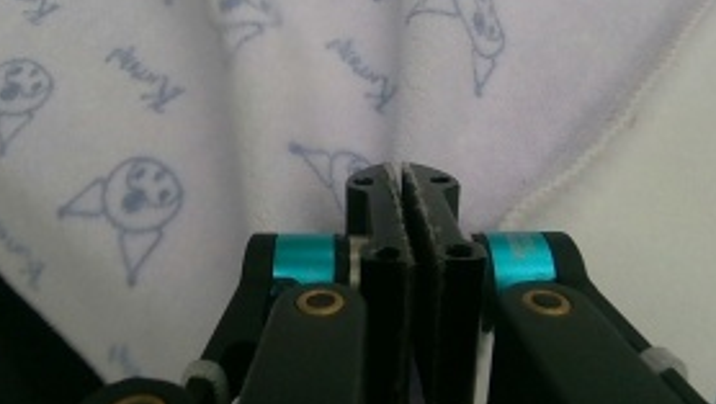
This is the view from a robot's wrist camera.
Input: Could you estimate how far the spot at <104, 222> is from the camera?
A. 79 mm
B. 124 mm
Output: B.
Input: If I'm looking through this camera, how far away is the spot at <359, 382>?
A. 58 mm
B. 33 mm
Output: A.
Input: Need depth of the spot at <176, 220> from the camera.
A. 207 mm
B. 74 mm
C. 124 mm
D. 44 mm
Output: C.
